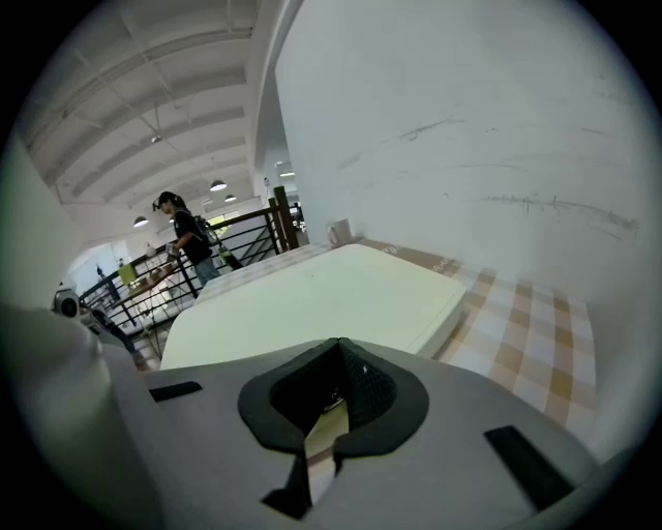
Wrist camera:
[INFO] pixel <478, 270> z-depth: 24.4 cm
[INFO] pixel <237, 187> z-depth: 442.5 cm
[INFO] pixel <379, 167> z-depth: 39.5 cm
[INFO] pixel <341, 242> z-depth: 51.6 cm
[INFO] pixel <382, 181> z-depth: 40.6 cm
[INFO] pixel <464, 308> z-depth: 17.8 cm
